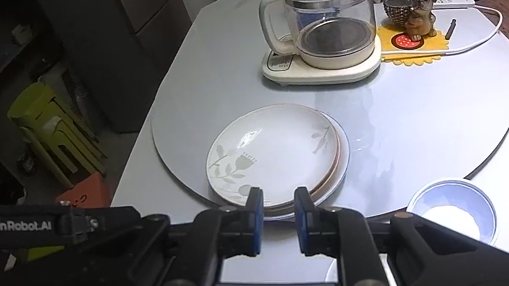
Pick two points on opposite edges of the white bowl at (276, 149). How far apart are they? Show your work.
Actual size ≈ 18.1 cm
Opposite edges: (213, 190), (330, 121)
Size in pixels = sqrt((330 - 213)^2 + (190 - 121)^2) = 136 px
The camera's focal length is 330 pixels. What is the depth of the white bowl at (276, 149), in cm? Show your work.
Distance from the camera = focal length * actual size / size in pixels = 330 * 18.1 / 136 = 43.9 cm
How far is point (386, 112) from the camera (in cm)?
49.9
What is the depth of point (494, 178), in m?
0.376
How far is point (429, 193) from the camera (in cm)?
36.1
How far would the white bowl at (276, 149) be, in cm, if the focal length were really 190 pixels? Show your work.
Distance from the camera = focal length * actual size / size in pixels = 190 * 18.1 / 136 = 25.3 cm
